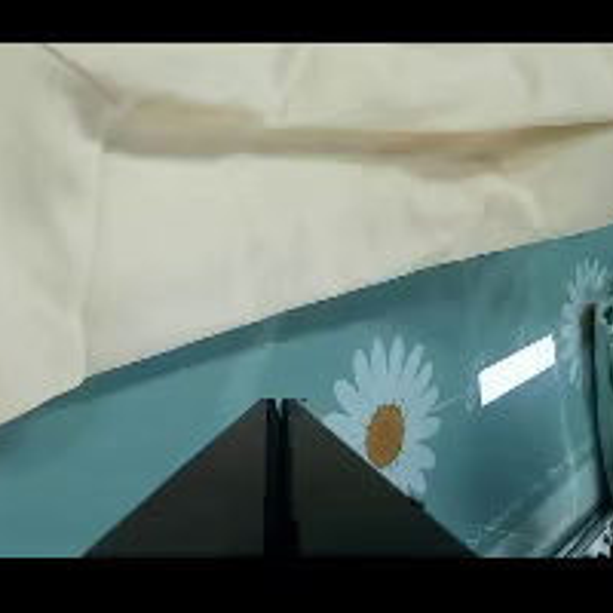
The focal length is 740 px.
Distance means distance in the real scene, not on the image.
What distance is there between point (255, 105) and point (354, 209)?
0.088 m

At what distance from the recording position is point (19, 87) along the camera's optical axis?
10.17 inches

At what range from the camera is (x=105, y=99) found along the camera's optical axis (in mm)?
285

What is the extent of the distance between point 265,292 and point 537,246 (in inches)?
11.90

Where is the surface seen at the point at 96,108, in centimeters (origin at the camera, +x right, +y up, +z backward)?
(-8.1, 7.6, -28.2)

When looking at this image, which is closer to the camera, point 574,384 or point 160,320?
point 160,320

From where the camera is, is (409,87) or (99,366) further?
(409,87)

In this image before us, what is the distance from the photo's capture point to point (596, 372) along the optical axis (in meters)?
0.681

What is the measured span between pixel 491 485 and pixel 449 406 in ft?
0.304

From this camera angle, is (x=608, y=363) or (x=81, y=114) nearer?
(x=81, y=114)

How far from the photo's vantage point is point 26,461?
269 millimetres

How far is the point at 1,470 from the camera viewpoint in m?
0.262

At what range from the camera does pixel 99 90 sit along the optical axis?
11.11 inches

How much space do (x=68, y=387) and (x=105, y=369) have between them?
0.018 metres

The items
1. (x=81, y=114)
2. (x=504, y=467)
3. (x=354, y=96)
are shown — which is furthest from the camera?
(x=504, y=467)

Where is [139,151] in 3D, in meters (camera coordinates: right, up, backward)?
(-0.068, 0.063, -0.298)

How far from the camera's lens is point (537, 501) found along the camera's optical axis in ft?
1.982

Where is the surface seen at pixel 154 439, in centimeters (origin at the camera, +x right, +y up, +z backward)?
(-6.5, -5.7, -31.2)

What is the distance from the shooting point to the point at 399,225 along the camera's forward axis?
43.6 centimetres

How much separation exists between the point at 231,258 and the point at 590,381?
17.85 inches

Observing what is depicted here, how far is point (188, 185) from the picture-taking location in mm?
318

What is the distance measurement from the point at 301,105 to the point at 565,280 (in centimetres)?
34.4

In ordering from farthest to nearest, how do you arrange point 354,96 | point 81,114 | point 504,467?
1. point 504,467
2. point 354,96
3. point 81,114
